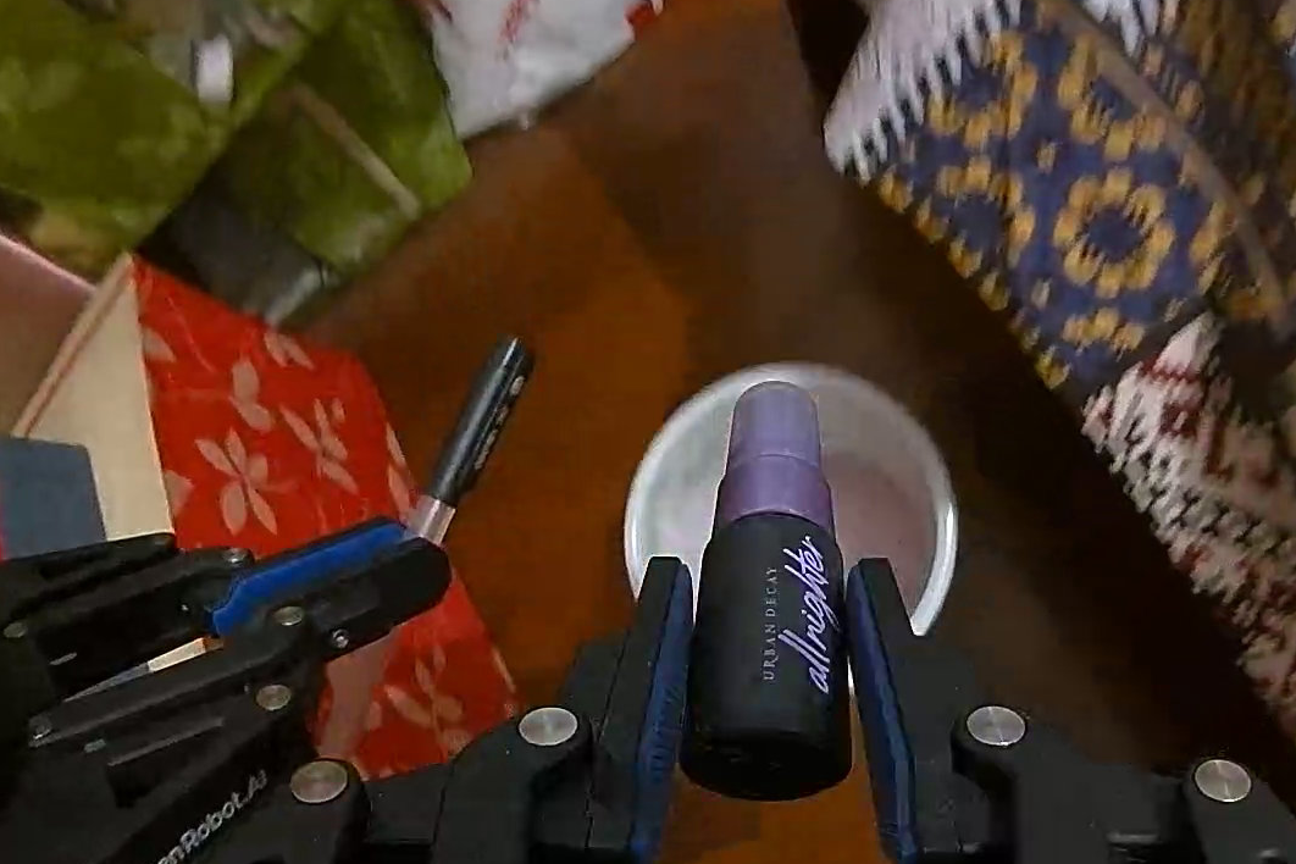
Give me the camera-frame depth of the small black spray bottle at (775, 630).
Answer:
About 10.5 cm
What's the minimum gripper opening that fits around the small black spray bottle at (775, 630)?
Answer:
About 2.3 cm
